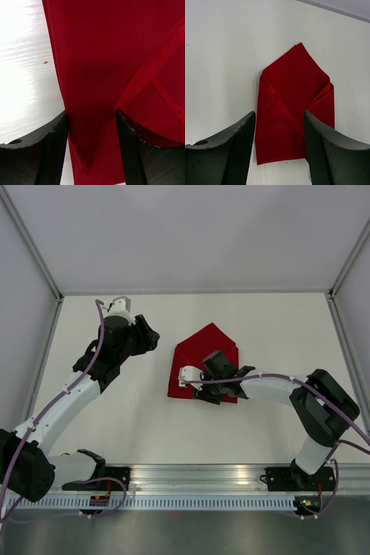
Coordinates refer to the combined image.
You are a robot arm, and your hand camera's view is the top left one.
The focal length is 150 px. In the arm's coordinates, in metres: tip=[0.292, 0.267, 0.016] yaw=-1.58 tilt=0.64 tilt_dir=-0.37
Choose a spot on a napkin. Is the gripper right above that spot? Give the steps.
Napkin: at (98, 57)
Going straight down, the gripper lands at: (91, 113)
Offset right in the image ≈ 0.007 m
Offset up in the image ≈ 0.054 m
Image right, in the arm's axes = (cos(yaw), sin(yaw)) = (cos(-1.58), sin(-1.58)) = (-0.009, -1.000)
Image up, in the arm's axes = (-sin(yaw), cos(yaw)) = (1.000, -0.009)
Move = offset right · image right + offset up · image up = 0.007 · (-0.009, -1.000) + 0.054 · (1.000, -0.009) = (0.054, -0.007) m
Goal = tip + move = (0.292, 0.267) + (0.054, -0.007) = (0.346, 0.260) m
Distance to move = √(0.054² + (-0.007)²) = 0.054 m
Lined up (within 0.02 m)? 0.054 ≥ 0.02, so no
